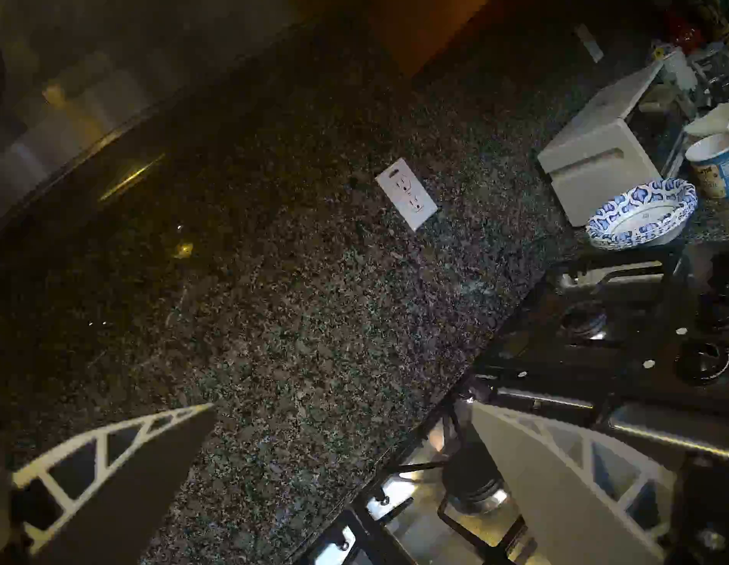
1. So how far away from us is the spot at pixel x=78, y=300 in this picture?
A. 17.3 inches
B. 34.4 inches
A. 17.3 inches
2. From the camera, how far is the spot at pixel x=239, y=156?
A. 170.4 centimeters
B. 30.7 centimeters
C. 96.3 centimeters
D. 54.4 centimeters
D. 54.4 centimeters
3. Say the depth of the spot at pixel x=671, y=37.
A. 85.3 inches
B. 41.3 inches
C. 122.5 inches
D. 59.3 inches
B. 41.3 inches
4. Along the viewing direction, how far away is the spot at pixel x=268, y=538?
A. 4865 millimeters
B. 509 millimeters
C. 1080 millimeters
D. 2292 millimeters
B. 509 millimeters
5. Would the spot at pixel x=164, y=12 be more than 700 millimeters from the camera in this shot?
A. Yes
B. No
B. No
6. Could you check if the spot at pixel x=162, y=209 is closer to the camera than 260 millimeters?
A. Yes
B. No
B. No
